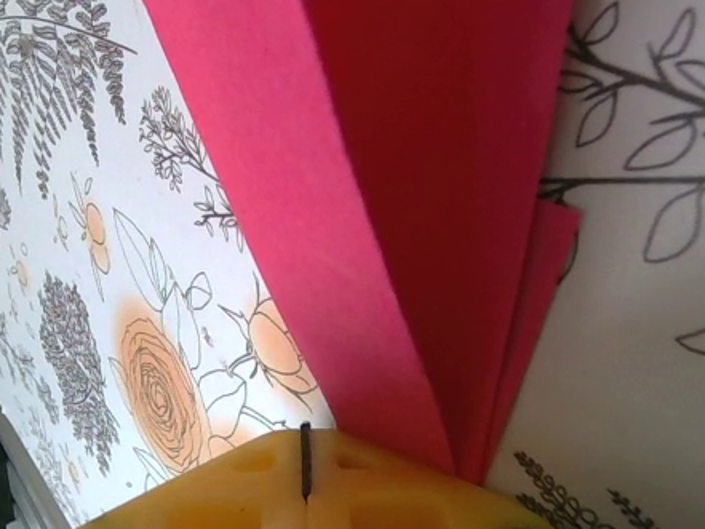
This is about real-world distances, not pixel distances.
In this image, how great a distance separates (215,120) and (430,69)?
3.7 centimetres

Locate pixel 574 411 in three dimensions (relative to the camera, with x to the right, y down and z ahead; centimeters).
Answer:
(2.2, 1.4, 6.4)

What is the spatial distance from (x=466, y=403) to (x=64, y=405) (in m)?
0.177

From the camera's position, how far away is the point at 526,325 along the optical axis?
65 mm

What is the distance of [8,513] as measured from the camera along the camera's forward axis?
334mm

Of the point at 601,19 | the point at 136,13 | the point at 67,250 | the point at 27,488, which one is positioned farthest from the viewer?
the point at 27,488

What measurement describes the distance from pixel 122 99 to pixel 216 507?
3.27 inches

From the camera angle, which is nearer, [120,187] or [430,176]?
[430,176]

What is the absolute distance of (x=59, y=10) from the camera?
13.1 centimetres

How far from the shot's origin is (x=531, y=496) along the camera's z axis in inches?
2.81

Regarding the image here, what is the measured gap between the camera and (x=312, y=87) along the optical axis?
67mm

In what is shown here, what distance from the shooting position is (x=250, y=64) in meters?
0.073

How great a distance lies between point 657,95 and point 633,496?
37 mm

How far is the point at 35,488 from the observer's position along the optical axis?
0.278 m

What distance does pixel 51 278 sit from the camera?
18.2 cm

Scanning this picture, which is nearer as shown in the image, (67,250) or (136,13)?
(136,13)

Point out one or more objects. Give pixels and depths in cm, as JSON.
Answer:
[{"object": "folded pink sheet", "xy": [426, 80], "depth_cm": 6.0}]

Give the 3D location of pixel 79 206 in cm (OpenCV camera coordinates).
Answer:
(-6.9, -1.4, 15.1)
